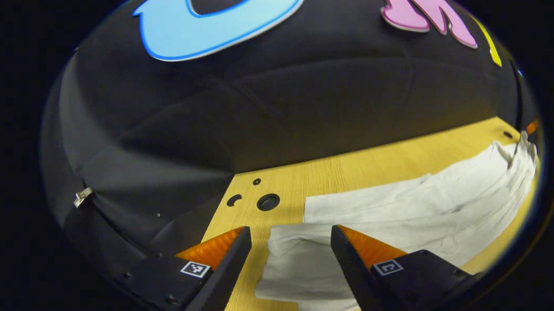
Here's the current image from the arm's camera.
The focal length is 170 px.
- Compute the depth of the surface at (x=250, y=188) in camera coordinates.
1: 419 millimeters
2: 226 millimeters
3: 122 millimeters
4: 776 millimeters
- 1
- how much behind the surface at (x=236, y=34) is the surface at (x=207, y=177)
1: 195 millimeters
2: 278 millimeters
3: 396 millimeters
4: 565 millimeters
- 2
- Report the depth value at the surface at (x=329, y=134).
1: 680 millimeters
2: 338 millimeters
- 2
- Range to the surface at (x=203, y=132)?
1: 167 millimeters
2: 717 millimeters
3: 1486 millimeters
4: 345 millimeters
- 4
- Give the depth of the surface at (x=357, y=170) relative to the camera.
1: 635 millimeters
2: 2147 millimeters
3: 1168 millimeters
4: 346 millimeters
- 4
